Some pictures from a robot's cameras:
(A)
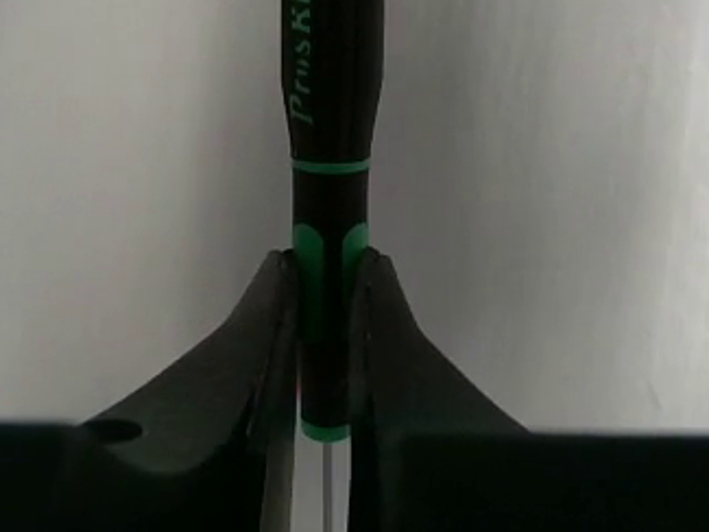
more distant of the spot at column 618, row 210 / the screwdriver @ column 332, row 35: The spot at column 618, row 210.
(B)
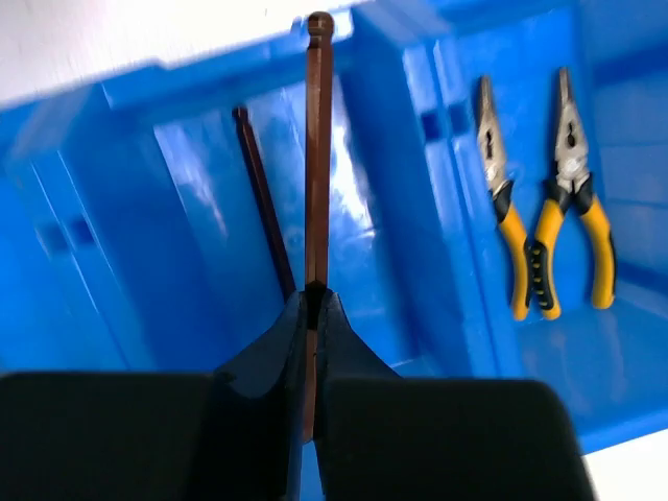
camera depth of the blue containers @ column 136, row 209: 0.198m.
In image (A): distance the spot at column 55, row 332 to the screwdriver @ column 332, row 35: 0.172m.
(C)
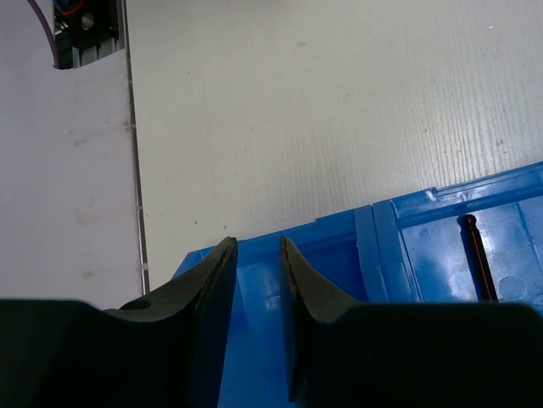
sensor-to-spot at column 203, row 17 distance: 0.353m.
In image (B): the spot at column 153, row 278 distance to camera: 0.194m.
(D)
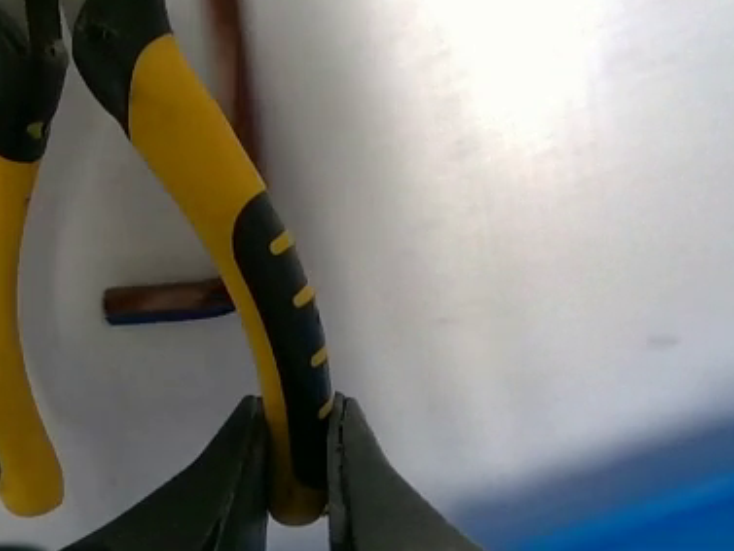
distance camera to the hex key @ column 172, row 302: 0.168m.
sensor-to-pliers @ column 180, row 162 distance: 0.116m.
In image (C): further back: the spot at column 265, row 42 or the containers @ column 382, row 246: The spot at column 265, row 42.
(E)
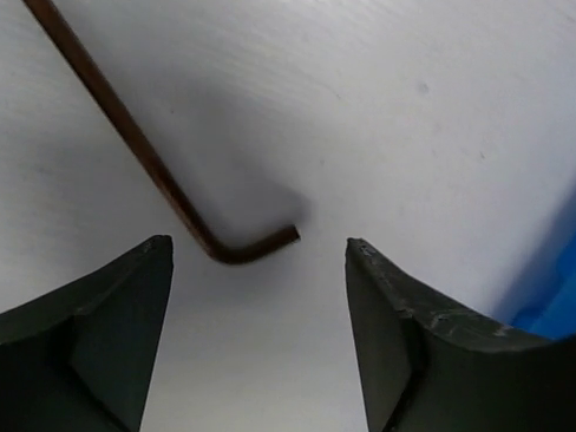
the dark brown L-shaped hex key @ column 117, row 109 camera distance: 0.145m.
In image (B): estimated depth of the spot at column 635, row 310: 0.273m.
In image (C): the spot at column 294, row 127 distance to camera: 0.307m.
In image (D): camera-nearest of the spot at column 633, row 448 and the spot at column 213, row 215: The spot at column 213, row 215.
